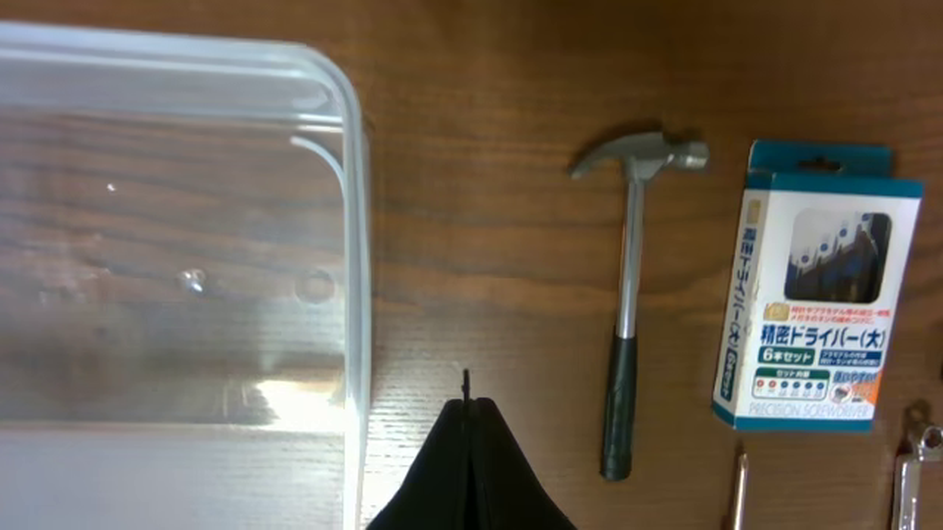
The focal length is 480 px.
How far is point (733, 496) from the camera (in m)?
0.275
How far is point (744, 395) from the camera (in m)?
0.242
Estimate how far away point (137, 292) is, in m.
0.238
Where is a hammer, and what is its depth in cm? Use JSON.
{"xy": [646, 153], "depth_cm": 22.6}
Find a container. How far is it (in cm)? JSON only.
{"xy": [184, 237], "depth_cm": 23.5}
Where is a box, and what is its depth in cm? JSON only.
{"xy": [827, 211], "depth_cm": 22.6}
